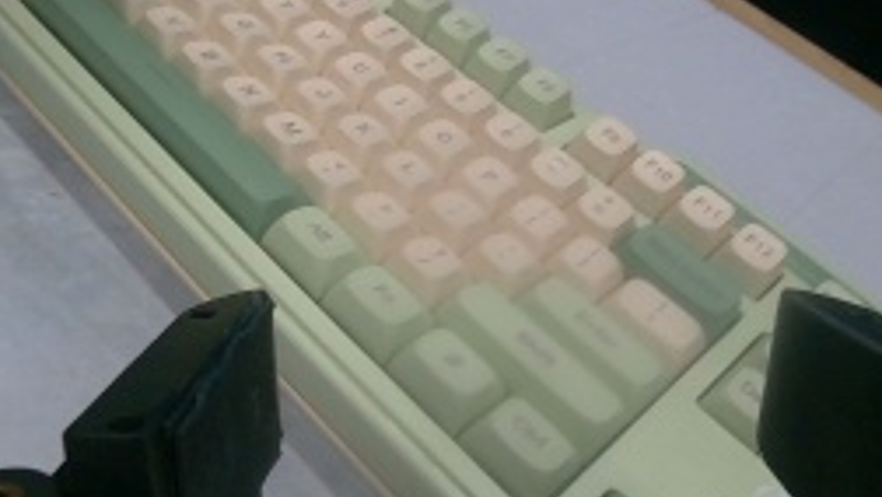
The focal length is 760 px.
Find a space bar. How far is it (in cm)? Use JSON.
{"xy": [236, 173], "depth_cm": 19.2}
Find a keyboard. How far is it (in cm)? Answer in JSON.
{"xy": [519, 274], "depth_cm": 19.5}
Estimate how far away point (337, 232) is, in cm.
18.8
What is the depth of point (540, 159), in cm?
22.4
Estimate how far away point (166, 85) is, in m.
0.207
